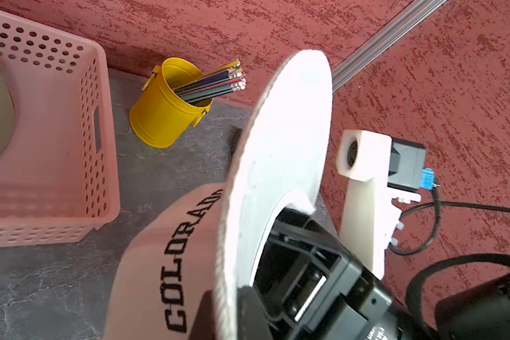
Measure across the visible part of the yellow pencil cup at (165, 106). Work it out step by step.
Actual size ≈ 14.5 cm
Edge pixels: (138, 136), (199, 70)
Size in pixels = √((199 − 138)² + (136 − 70)²) = 90 px
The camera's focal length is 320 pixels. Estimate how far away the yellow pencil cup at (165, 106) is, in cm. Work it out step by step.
Depth = focal length × actual size ÷ size in pixels = 320 × 14.5 ÷ 90 = 51.6 cm
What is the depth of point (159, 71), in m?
0.477
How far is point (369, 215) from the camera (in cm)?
21.1
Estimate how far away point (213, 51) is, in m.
0.648
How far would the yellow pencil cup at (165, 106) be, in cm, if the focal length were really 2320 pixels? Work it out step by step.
Depth = focal length × actual size ÷ size in pixels = 2320 × 14.5 ÷ 90 = 373.8 cm
